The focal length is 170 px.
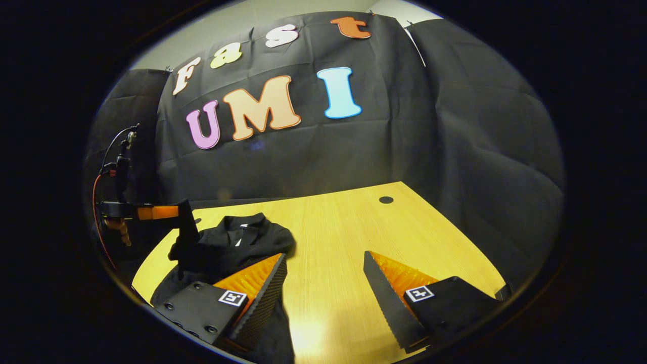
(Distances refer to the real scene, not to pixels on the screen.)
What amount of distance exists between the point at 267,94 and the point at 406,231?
86.5cm

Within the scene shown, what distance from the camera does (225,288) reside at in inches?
3.17

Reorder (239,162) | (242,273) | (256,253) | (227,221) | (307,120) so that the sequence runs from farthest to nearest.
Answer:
(239,162), (307,120), (227,221), (256,253), (242,273)

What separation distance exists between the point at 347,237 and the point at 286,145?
22.70 inches

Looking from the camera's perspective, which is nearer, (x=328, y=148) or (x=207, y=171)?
(x=328, y=148)

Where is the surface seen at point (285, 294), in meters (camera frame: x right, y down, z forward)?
(-0.070, 0.226, 0.284)

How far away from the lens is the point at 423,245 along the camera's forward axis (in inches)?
13.40

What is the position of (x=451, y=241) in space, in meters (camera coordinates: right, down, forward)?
(0.342, 0.129, 0.320)

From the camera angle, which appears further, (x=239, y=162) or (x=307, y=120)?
(x=239, y=162)

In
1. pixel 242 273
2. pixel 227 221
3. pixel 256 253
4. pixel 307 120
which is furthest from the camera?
pixel 307 120

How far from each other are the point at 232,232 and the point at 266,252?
24.1cm

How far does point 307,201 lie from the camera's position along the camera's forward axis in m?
0.69

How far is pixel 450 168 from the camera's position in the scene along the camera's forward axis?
2.194 feet

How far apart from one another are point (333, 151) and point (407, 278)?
723 millimetres

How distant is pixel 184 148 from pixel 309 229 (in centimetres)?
104.9

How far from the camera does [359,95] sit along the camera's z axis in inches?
23.93

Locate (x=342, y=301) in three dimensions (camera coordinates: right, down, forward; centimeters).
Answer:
(4.3, 21.9, 25.3)

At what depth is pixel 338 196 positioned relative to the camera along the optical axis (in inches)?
27.13

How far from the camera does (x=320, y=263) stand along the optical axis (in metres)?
0.36

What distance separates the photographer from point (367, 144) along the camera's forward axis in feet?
2.31

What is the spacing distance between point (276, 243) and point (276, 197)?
1.686 feet

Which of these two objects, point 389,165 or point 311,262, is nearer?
point 311,262

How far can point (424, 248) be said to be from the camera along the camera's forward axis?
0.33 metres
